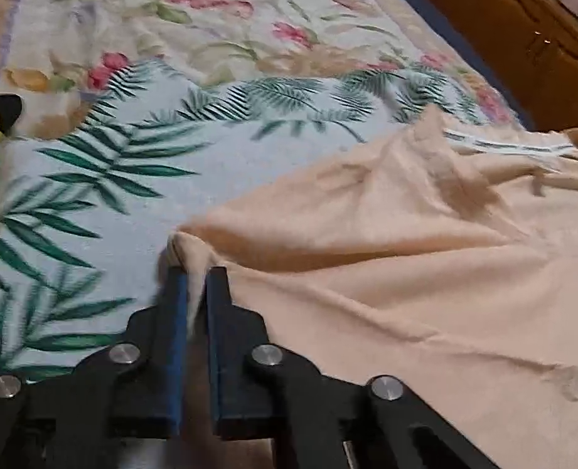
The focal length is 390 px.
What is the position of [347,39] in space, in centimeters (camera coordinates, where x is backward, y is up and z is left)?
(-79.7, 43.0, -15.3)

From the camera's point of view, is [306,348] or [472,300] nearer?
[306,348]

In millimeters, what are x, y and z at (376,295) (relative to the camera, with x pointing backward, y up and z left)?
(-145, -23, -34)

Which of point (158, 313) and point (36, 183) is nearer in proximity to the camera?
point (158, 313)

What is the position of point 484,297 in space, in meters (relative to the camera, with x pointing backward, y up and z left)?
(-0.165, -0.031, -0.093)

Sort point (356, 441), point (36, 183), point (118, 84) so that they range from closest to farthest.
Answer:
point (356, 441)
point (36, 183)
point (118, 84)

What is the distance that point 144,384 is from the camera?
0.075 m

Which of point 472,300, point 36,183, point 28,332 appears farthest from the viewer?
point 472,300

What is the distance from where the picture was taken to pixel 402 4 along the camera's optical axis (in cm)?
105.6

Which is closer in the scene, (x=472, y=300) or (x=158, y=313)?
(x=158, y=313)

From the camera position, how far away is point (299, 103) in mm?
541

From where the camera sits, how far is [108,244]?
0.420 feet

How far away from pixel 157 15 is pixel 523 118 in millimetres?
940

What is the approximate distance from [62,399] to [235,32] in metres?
0.755

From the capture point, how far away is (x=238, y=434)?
76mm

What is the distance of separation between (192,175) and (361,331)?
0.090 metres

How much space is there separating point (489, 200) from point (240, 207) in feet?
0.462

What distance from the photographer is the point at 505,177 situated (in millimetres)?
215

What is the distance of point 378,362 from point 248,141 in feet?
0.357

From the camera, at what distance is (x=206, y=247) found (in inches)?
5.10

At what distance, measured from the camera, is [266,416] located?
0.075 metres

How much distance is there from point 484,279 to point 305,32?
0.744 metres

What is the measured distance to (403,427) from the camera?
70 millimetres
